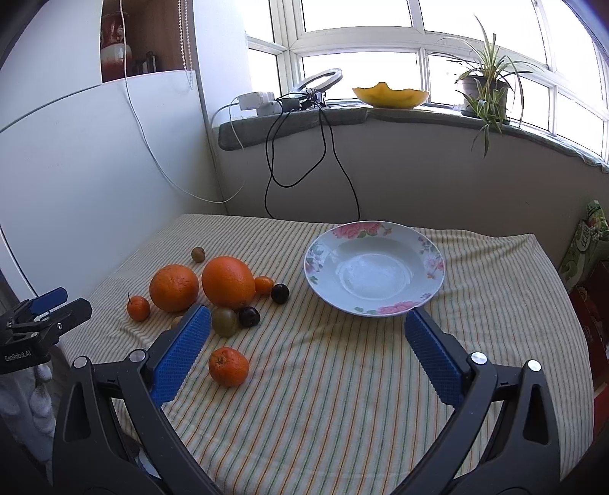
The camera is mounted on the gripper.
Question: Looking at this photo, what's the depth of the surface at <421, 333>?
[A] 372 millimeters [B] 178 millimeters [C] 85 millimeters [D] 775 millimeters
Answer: [C] 85 millimeters

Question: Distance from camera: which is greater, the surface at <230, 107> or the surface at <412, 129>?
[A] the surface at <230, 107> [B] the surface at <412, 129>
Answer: [A] the surface at <230, 107>

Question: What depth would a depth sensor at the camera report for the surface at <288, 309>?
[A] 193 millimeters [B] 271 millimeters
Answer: [B] 271 millimeters

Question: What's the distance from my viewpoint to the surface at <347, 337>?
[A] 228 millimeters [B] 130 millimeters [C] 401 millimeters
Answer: [A] 228 millimeters

